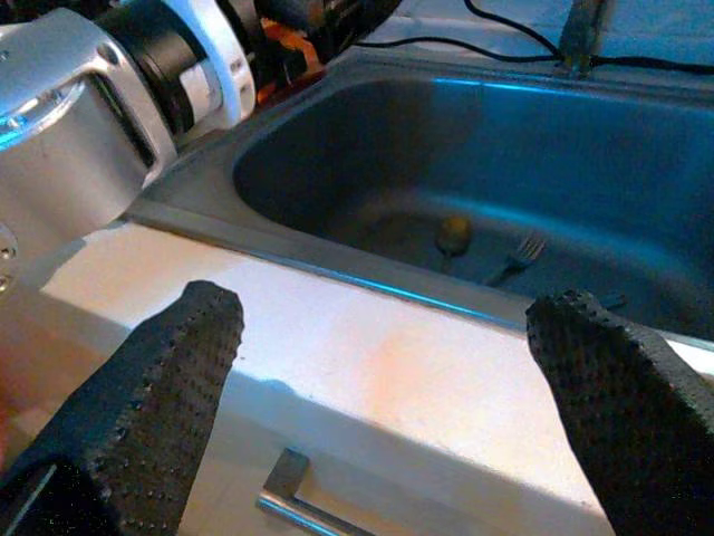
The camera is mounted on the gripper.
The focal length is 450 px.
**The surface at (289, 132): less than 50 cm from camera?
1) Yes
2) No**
1) Yes

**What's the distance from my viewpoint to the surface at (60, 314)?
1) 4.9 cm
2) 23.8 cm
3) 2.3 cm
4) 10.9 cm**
2) 23.8 cm

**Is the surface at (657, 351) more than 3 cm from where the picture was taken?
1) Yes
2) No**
1) Yes

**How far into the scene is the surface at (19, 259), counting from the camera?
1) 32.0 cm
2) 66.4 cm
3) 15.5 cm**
3) 15.5 cm

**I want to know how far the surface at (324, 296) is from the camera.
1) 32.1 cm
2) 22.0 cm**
2) 22.0 cm

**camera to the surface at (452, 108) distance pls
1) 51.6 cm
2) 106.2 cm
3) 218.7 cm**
1) 51.6 cm

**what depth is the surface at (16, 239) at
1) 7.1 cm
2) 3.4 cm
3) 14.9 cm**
3) 14.9 cm

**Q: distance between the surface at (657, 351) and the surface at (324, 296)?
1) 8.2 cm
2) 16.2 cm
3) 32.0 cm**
2) 16.2 cm

